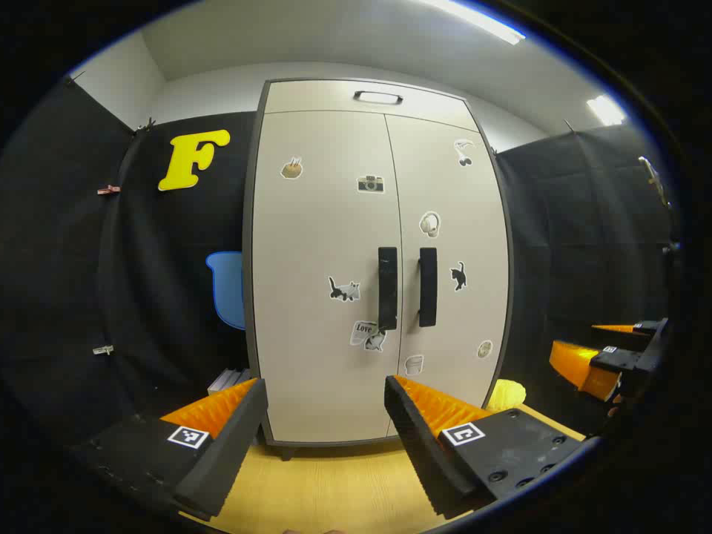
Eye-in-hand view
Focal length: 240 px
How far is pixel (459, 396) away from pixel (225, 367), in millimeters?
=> My estimate is 795 millimeters.
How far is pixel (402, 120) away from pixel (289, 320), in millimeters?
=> My estimate is 523 millimeters.
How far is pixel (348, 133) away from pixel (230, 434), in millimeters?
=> My estimate is 517 millimeters.
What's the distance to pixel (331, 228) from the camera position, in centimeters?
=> Pixel (331, 228) sits about 39.3 centimeters away.
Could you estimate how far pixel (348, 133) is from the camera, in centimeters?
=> 40.6 centimeters.
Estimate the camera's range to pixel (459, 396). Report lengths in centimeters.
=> Maybe 42.2 centimeters.
